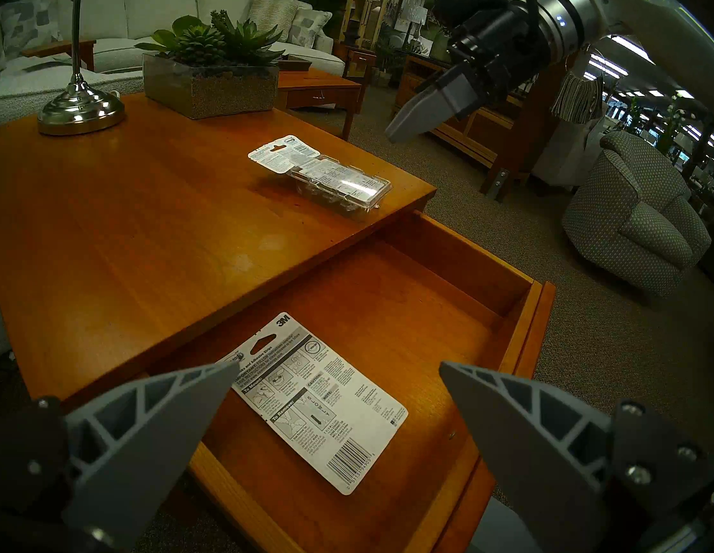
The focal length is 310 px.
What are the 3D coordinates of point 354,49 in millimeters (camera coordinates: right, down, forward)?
(-4, -2244, 2868)

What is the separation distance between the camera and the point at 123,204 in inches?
11.42

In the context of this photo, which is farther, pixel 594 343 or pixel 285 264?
pixel 594 343

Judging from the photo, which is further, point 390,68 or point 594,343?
point 390,68

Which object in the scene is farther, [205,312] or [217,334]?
[217,334]

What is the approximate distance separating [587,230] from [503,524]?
180.7 centimetres

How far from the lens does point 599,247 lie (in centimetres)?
173.7

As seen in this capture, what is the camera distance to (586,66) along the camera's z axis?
5.640 feet

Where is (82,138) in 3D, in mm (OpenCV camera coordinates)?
(-403, -206, 374)

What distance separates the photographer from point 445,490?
19.9cm

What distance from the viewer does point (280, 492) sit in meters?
0.232

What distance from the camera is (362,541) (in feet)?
0.725

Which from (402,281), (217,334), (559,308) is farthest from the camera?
(559,308)

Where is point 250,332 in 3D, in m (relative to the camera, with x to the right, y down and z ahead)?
(-0.119, 0.063, 0.338)

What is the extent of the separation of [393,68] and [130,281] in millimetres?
5524

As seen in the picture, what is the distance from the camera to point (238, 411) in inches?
10.69

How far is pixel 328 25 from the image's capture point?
10.424 feet

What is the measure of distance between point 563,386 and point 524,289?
94.6 cm

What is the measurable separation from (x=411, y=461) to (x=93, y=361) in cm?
27.8

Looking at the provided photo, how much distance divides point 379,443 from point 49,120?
24.31 inches

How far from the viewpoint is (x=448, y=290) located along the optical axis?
0.495 m

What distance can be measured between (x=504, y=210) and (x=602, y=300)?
2.860ft

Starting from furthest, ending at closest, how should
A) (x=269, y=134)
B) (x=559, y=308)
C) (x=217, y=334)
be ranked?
1. (x=559, y=308)
2. (x=269, y=134)
3. (x=217, y=334)
